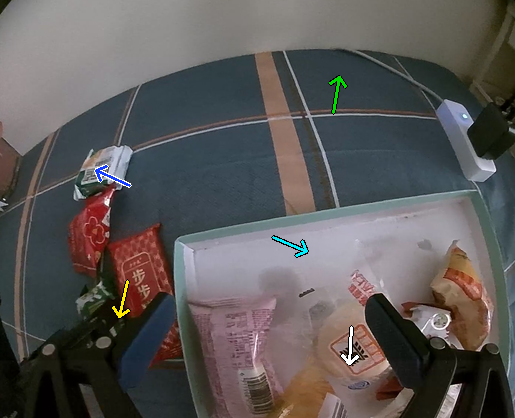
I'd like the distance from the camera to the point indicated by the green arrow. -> It's 0.253 m away.
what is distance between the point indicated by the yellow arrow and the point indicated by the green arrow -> Approximately 0.355 m.
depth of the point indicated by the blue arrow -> Approximately 0.200 m.
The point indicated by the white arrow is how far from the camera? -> Around 0.102 m.
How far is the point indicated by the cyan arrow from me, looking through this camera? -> Somewhere near 0.170 m.
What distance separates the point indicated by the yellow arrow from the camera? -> The point indicated by the yellow arrow sits about 0.141 m away.
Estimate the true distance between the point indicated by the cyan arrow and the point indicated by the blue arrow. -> About 0.227 m.
